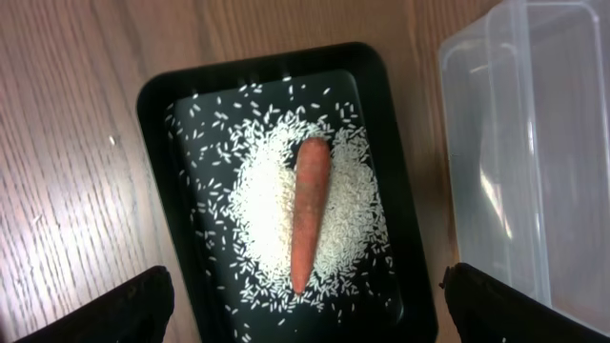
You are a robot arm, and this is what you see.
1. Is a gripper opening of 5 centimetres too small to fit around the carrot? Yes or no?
No
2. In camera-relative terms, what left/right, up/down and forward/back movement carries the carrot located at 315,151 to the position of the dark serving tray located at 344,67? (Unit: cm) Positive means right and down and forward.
3, -8, 3
